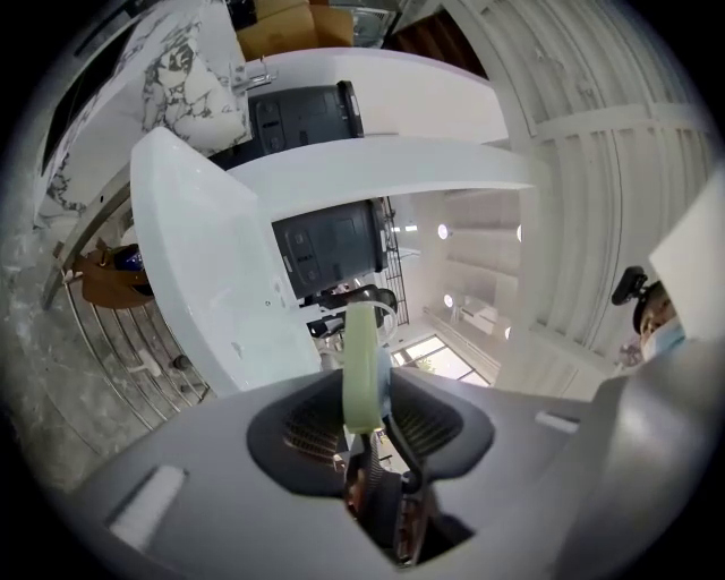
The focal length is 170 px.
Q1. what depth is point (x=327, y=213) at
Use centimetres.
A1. 84.3 cm

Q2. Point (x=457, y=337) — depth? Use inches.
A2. 245.6 in

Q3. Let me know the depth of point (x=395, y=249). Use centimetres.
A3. 617.7 cm

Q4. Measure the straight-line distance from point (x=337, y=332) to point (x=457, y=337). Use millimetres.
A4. 6336 mm

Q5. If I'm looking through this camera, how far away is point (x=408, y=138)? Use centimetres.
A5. 54.8 cm

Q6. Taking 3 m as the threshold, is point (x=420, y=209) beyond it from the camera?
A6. Yes

